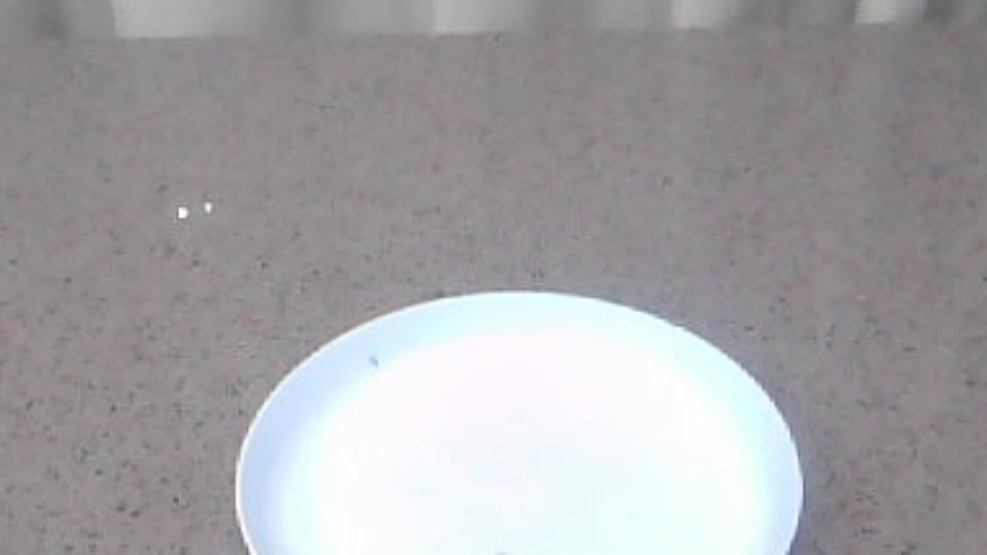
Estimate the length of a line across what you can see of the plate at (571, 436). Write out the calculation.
True size ≈ 18.1 cm
Edges: (241, 453), (798, 510)
Size in pixels = √((798 - 241)² + (510 - 453)²) = 560 px
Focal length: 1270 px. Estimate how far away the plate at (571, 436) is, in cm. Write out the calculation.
Depth = focal length · true size / size in pixels = 1270 · 18.1 / 560 = 41.0 cm
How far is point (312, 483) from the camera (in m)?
0.432
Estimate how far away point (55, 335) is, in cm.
50.0
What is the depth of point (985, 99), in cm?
62.7
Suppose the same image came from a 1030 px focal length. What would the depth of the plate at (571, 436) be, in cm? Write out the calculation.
Depth = focal length · true size / size in pixels = 1030 · 18.1 / 560 = 33.3 cm
